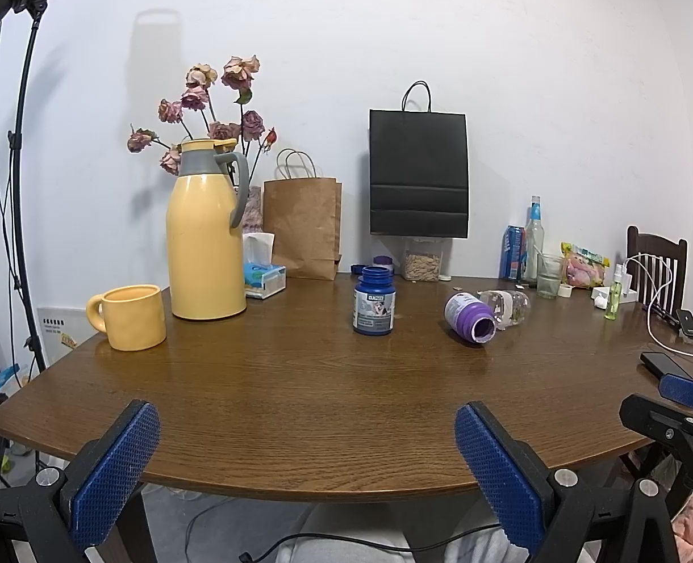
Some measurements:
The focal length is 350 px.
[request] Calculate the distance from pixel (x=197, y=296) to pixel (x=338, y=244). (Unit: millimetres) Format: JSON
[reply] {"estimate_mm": 484}
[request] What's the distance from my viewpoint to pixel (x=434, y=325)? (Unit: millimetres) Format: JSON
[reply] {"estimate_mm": 599}
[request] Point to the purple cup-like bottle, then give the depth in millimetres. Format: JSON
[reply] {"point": [470, 319], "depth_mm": 499}
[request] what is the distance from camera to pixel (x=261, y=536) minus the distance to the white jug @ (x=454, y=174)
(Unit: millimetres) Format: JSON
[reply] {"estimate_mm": null}
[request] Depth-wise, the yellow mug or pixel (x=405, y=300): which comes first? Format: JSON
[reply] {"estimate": "yellow mug"}
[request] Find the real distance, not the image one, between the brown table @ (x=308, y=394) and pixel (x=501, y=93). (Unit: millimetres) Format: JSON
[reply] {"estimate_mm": 1051}
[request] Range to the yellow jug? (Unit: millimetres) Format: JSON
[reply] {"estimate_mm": 541}
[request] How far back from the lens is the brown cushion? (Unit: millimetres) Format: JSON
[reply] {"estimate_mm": null}
